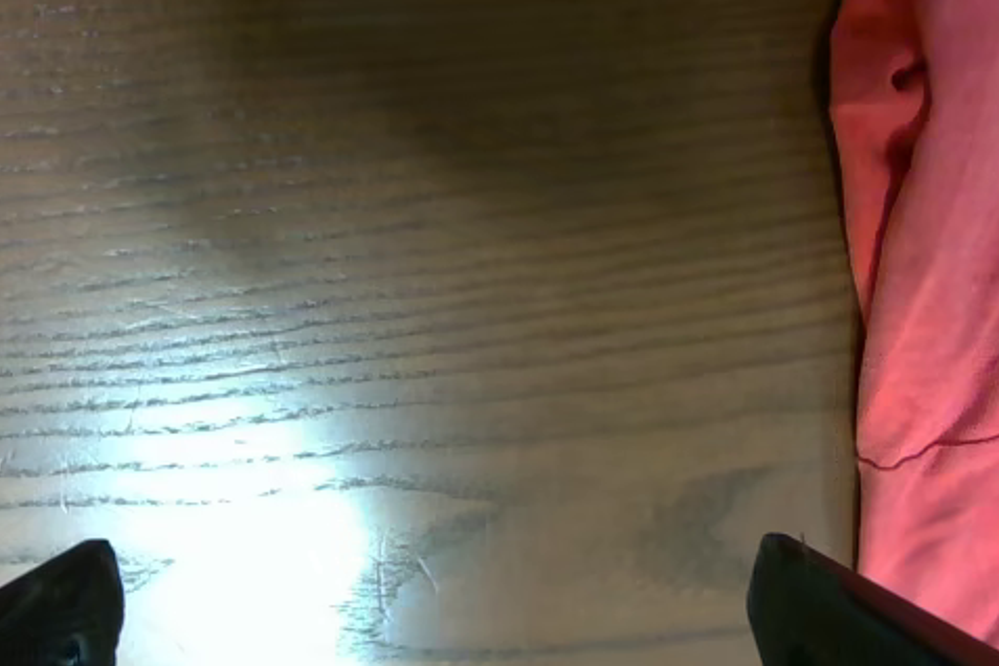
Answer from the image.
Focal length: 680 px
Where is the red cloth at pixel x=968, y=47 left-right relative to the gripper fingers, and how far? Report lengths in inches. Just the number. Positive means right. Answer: 4.4
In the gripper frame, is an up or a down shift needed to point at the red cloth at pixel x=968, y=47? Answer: up
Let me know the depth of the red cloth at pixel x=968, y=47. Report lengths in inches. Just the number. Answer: 5.5
